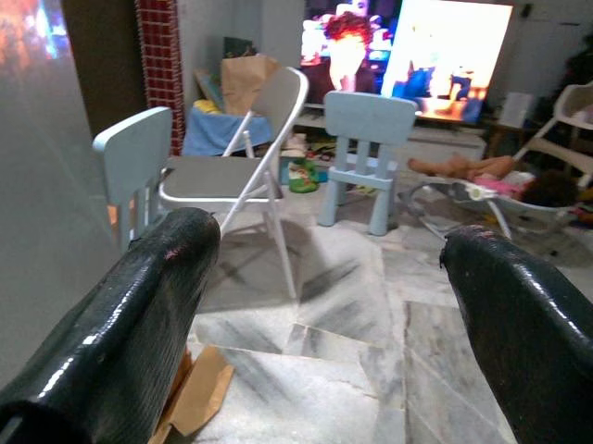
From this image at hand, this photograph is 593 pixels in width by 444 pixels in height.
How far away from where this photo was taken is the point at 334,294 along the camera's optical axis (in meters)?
1.278

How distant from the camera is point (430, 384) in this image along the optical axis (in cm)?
100.6

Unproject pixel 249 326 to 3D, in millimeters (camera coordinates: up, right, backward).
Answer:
(-324, -141, -1116)

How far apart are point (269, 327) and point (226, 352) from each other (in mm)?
150

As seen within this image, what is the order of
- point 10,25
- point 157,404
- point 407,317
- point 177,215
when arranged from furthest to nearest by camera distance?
1. point 407,317
2. point 10,25
3. point 177,215
4. point 157,404

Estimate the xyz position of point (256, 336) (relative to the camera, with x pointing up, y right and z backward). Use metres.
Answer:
(-0.343, -0.118, -1.088)

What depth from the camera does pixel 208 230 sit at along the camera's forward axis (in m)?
0.096

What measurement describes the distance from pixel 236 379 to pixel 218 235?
0.960 meters

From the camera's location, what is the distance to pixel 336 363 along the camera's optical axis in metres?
1.032

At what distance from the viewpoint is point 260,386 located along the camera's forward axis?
0.951 meters

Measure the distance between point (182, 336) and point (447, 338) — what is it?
4.024ft

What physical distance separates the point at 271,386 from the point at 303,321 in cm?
24.6

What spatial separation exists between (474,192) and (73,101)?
1.421 meters

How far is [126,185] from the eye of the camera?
870 mm

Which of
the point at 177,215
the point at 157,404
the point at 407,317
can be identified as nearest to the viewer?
the point at 157,404

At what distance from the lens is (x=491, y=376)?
0.082 metres

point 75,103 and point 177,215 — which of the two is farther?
point 75,103

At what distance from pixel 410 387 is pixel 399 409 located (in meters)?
0.079

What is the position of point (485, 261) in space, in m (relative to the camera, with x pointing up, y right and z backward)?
(-0.009, 0.042, -0.082)

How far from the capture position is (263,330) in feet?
3.632

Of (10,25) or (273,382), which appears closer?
(10,25)

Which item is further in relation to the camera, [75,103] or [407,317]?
[407,317]

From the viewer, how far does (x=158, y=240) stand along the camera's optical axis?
3.07 inches
